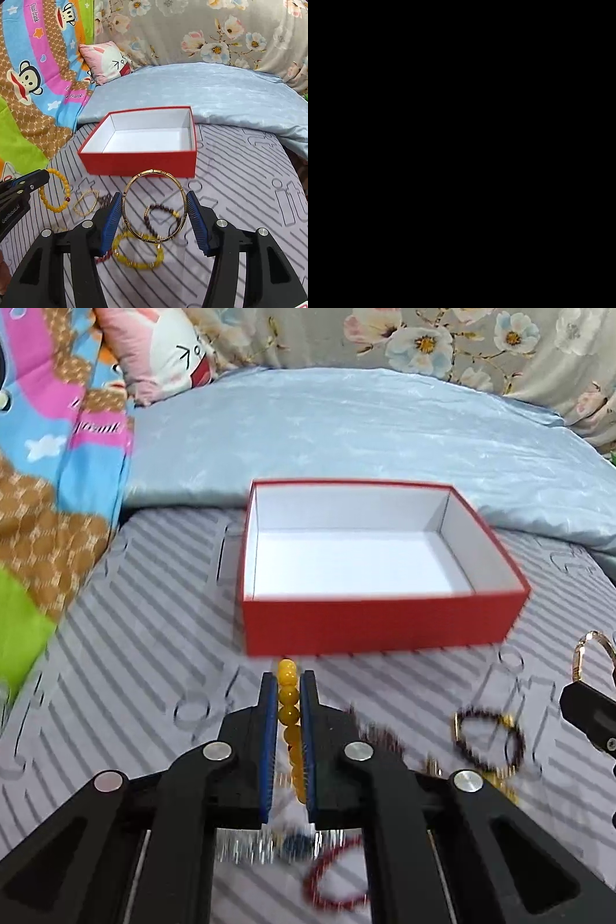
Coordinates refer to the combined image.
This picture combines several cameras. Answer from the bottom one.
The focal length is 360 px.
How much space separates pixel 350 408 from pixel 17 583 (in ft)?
2.302

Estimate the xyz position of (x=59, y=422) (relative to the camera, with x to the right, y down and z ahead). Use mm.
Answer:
(-371, -285, 378)

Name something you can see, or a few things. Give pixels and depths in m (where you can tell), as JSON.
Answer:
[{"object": "open red box", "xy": [379, 619], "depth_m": 0.249}, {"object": "yellow bead bracelet", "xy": [287, 706]}, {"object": "red bead bracelet", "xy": [337, 880]}]

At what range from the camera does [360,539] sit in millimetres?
392

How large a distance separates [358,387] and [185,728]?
0.953 m

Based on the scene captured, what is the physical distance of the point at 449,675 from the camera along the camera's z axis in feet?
0.887

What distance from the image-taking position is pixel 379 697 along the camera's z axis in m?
0.257

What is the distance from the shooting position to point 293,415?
609 mm

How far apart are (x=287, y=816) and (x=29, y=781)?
0.187 metres

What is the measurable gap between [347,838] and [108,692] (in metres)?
0.201

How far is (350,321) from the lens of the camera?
31.42 inches

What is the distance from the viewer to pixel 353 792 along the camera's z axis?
2.83 inches

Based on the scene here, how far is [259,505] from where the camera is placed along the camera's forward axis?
373 mm

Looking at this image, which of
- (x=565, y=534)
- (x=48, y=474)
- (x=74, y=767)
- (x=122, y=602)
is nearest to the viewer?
(x=74, y=767)

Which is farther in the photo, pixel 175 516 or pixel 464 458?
pixel 464 458

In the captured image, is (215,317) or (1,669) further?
(215,317)

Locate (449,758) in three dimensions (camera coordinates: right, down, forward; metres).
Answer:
(0.100, 0.101, 0.223)

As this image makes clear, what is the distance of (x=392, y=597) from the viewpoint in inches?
9.25
